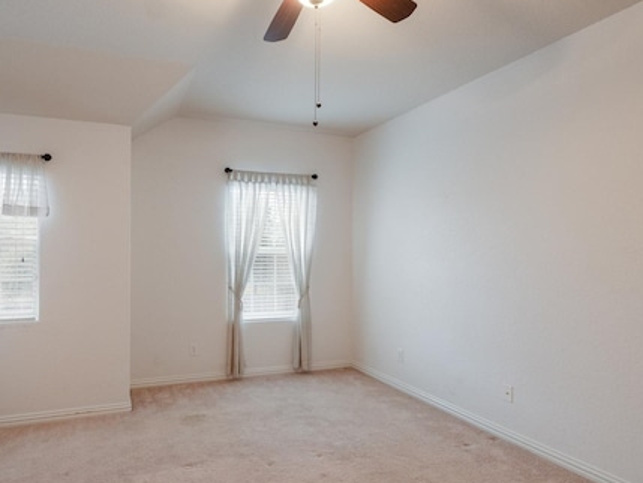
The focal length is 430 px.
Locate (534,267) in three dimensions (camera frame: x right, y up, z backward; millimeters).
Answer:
(1379, -184, -3049)

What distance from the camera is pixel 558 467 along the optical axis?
2783mm

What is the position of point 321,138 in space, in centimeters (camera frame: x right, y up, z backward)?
(-4, 113, -485)

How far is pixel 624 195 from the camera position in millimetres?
2617

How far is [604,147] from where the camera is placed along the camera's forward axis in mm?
2716

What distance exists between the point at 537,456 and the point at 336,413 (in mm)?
1384

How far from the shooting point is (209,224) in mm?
4227

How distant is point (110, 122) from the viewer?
10.8ft

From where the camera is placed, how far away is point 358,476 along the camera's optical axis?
8.21 ft

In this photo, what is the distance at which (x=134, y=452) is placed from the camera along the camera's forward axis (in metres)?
2.60

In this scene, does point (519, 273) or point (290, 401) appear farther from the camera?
point (290, 401)

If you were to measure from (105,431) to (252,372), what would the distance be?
67.5 inches

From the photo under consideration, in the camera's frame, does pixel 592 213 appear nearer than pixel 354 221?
Yes

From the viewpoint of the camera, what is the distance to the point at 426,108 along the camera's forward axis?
13.2ft

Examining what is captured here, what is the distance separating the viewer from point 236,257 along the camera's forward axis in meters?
4.28

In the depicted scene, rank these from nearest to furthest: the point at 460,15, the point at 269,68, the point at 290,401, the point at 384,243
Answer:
the point at 460,15, the point at 269,68, the point at 290,401, the point at 384,243

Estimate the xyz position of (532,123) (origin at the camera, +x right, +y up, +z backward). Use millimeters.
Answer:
(1376, 775, -3113)

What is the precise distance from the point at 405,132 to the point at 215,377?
10.0 feet

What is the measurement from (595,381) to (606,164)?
1.25m

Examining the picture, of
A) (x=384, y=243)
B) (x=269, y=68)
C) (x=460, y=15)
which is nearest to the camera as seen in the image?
(x=460, y=15)

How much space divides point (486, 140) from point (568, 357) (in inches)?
63.8

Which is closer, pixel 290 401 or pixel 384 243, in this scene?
pixel 290 401

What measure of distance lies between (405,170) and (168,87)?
2.29 m
